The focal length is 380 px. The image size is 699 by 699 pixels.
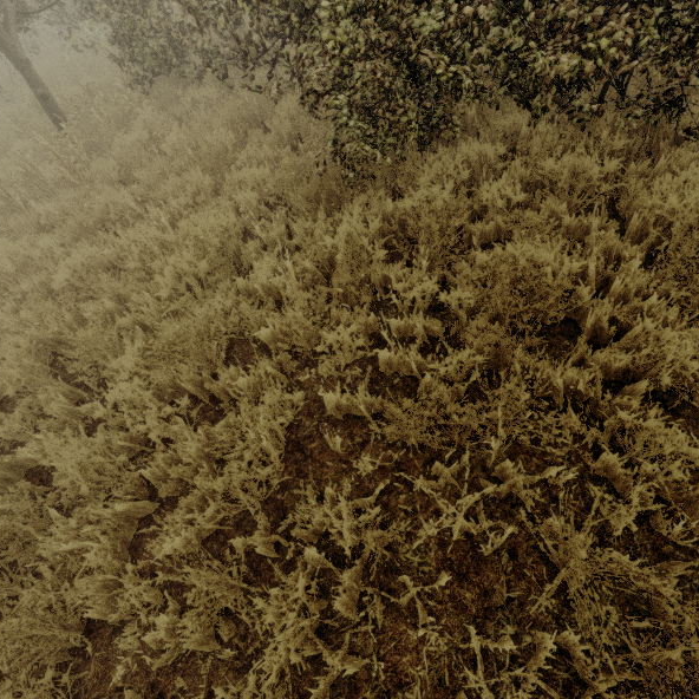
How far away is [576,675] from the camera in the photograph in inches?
77.7

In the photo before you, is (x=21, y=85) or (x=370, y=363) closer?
(x=370, y=363)

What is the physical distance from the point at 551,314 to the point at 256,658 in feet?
10.2

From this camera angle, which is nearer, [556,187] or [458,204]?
[556,187]

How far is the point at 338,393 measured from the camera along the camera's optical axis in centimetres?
303

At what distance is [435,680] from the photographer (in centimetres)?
210

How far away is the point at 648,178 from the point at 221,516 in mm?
5002

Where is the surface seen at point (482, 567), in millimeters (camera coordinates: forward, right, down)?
(2359, 855, 1398)

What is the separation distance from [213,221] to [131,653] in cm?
383

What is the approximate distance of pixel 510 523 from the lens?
2.46 m

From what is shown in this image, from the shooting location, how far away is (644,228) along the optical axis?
11.1 feet

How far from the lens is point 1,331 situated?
4.61 metres

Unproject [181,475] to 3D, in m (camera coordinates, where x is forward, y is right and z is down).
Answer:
(2.88, -1.27, 0.96)

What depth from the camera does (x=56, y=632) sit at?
2.46 meters

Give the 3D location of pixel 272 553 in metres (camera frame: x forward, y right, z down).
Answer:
(2.64, -0.54, 1.44)

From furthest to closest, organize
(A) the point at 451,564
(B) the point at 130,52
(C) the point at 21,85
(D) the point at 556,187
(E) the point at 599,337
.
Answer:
(C) the point at 21,85 → (B) the point at 130,52 → (D) the point at 556,187 → (E) the point at 599,337 → (A) the point at 451,564

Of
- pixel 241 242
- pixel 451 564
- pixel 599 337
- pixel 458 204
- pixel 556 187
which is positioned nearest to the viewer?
pixel 451 564

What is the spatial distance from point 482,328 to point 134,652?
3.44 meters

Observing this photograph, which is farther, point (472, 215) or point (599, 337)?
point (472, 215)

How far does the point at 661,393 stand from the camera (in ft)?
8.94

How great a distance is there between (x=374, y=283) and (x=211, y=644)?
305 centimetres

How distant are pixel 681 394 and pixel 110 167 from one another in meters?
7.66

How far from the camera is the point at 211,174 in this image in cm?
553
